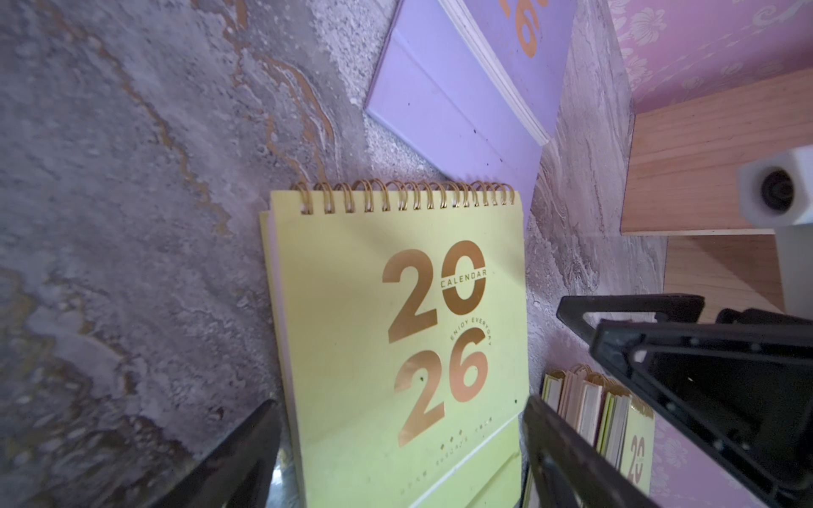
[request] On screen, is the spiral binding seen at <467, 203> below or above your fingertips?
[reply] Above
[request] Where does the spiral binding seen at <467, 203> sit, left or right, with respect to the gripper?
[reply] Right
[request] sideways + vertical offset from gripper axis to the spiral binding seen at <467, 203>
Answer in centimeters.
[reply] Right by 3.4 cm / up by 4.0 cm
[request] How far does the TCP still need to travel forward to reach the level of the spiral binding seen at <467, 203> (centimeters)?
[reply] 8.4 cm
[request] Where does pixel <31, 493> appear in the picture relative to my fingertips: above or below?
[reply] Below
